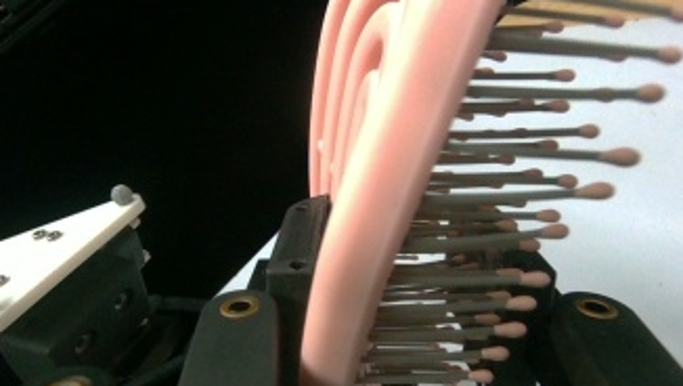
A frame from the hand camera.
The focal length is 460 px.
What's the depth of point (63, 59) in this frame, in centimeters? About 84.7 cm.
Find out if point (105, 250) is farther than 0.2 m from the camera No.
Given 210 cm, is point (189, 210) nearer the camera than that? Yes.
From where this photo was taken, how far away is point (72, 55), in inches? Around 33.5 in.
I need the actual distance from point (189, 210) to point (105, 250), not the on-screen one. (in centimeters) My estimate is 86.2 cm.
